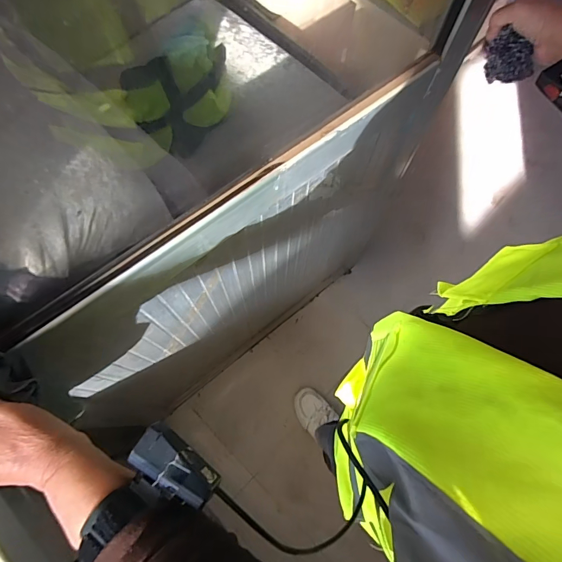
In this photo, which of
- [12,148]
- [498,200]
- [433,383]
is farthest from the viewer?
[498,200]

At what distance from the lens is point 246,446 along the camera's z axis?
117.6 centimetres

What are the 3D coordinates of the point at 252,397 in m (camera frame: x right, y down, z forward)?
(-0.094, 0.382, 1.244)

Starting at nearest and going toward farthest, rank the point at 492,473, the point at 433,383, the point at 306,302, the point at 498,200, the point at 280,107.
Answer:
the point at 492,473 < the point at 433,383 < the point at 280,107 < the point at 306,302 < the point at 498,200

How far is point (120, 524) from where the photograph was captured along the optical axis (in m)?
0.254

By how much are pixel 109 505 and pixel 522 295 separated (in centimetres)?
31.0

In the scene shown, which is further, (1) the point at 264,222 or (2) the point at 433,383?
(1) the point at 264,222

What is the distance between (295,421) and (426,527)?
3.674 feet

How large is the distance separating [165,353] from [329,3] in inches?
66.60

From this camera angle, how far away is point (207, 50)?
1.104 meters

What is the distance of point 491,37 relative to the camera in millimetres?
476

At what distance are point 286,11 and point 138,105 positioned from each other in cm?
149.1

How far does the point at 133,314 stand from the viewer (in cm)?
51.9

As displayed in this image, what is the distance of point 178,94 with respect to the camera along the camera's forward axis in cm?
97.6

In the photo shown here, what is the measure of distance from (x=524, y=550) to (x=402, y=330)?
0.568 ft

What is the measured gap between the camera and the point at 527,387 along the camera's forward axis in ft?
0.575

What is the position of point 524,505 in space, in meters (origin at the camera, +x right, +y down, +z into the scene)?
(0.093, 0.086, 0.145)

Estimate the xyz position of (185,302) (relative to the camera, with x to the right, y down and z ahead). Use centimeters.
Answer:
(-15.5, 3.5, 61.3)

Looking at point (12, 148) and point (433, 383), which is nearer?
point (433, 383)

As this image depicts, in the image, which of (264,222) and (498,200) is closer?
(264,222)

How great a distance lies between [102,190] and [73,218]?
0.061 meters

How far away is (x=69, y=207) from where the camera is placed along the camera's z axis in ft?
1.581

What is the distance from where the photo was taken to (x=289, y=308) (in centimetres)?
129.5
